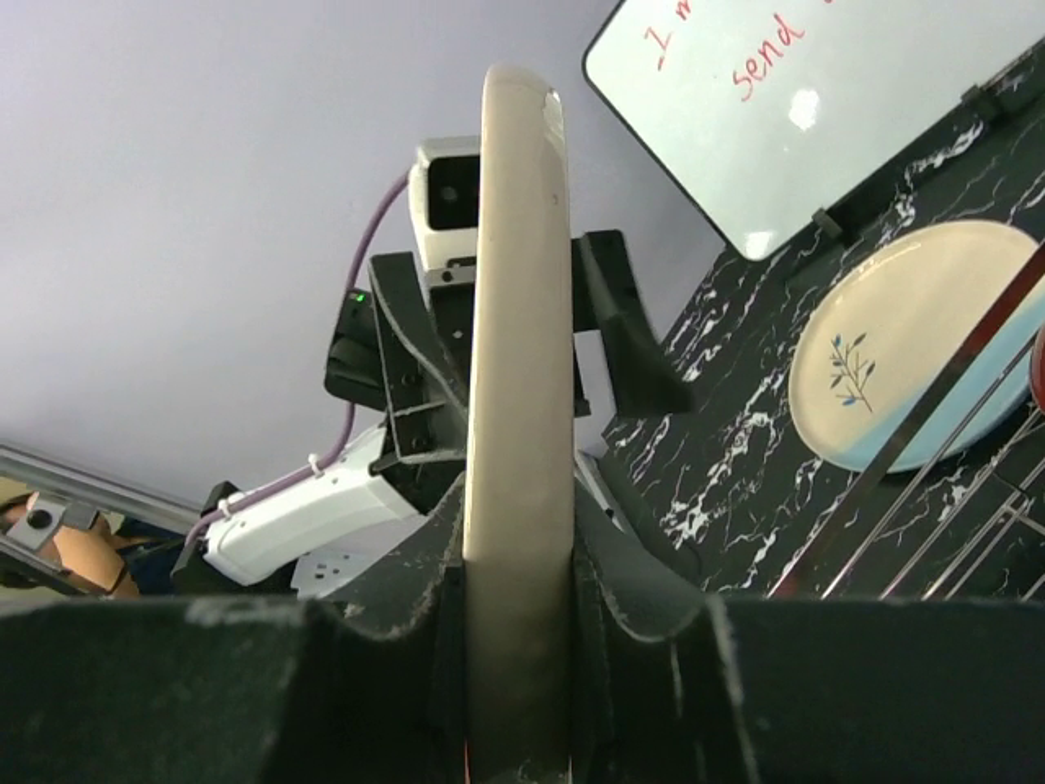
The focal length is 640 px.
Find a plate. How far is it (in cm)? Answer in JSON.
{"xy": [520, 294], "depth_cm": 8.9}
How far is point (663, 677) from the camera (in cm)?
3.9
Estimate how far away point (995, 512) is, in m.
0.39
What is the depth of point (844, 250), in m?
0.60
